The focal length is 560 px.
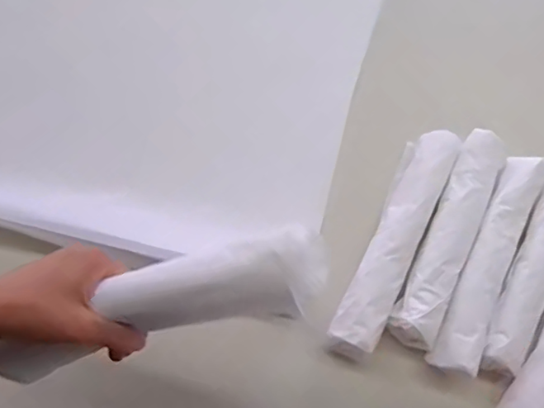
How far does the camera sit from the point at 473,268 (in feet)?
1.891

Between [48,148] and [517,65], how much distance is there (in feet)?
2.236

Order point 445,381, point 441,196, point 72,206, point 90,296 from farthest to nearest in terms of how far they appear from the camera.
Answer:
point 72,206 → point 441,196 → point 445,381 → point 90,296

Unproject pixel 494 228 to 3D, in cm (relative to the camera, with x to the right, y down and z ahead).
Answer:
(24.1, 2.6, 59.2)

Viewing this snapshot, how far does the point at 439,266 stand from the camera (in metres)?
0.569

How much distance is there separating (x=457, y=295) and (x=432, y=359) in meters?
0.072

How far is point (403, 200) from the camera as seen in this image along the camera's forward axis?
60.8 cm

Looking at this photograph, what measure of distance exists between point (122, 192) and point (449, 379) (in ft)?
1.610

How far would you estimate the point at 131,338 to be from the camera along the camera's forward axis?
17.42 inches

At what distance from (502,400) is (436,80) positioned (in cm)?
46.3

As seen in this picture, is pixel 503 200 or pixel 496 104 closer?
pixel 503 200

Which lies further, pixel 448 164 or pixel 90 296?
pixel 448 164

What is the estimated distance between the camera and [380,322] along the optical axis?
0.547 m

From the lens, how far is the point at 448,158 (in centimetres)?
62.8

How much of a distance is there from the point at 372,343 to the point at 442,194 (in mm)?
192

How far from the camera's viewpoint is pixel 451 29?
0.820 m

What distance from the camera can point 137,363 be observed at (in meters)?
0.630

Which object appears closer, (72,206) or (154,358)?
(154,358)

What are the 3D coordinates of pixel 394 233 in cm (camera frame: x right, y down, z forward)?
(13.1, 3.1, 58.5)

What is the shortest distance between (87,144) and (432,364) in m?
0.532

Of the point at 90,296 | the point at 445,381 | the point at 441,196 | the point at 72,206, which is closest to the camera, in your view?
the point at 90,296

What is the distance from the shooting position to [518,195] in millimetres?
607

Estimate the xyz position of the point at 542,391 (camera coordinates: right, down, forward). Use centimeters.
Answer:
(26.0, 18.0, 52.2)
